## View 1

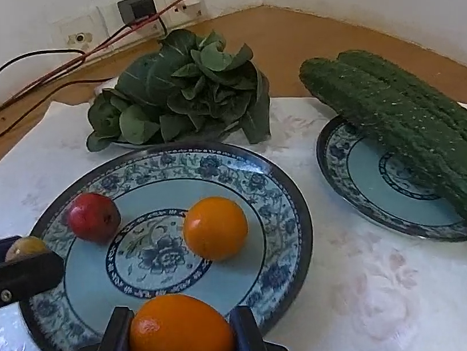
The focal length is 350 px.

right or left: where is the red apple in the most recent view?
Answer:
left
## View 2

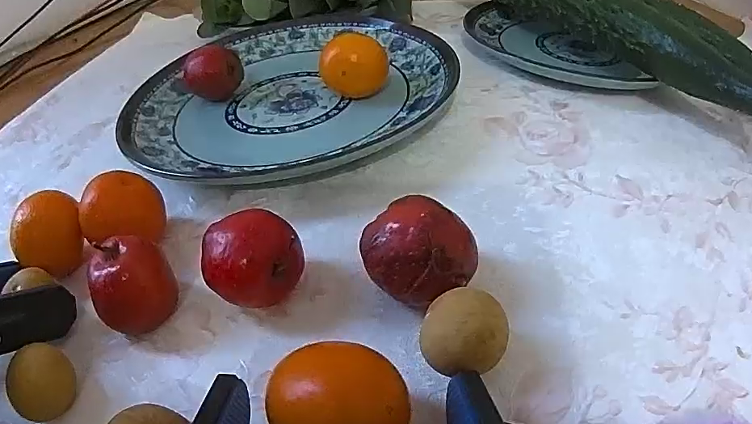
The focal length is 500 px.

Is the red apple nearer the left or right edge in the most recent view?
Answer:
left
